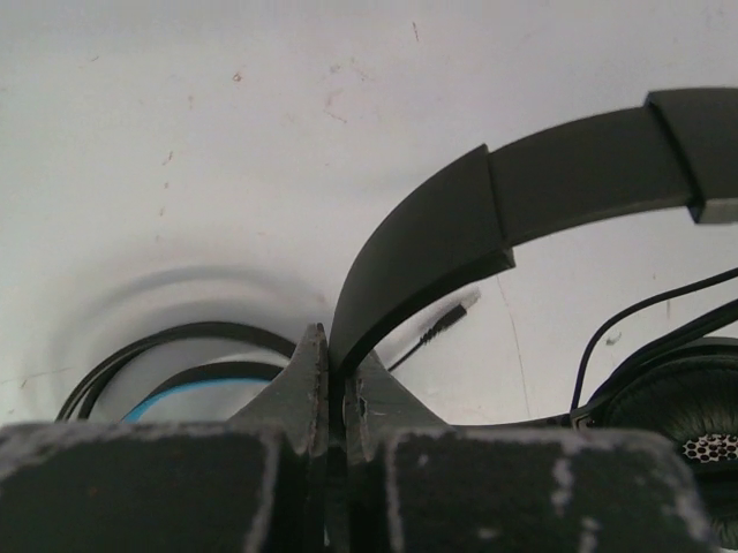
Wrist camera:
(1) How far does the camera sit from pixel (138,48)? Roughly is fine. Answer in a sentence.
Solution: Pixel (138,48) is at a depth of 10 in.
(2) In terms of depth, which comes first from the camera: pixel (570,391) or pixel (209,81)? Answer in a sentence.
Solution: Of pixel (570,391) and pixel (209,81), the lower depth value goes to pixel (209,81).
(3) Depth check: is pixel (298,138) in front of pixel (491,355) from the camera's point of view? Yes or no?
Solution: yes
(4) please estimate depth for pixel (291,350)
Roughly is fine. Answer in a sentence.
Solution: The camera depth at pixel (291,350) is 11 in.
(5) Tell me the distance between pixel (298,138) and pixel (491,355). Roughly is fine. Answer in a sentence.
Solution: The segment joining pixel (298,138) and pixel (491,355) has a length of 7 in.
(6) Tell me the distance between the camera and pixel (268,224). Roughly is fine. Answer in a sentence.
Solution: Along the camera's viewing axis, pixel (268,224) is 11 in out.
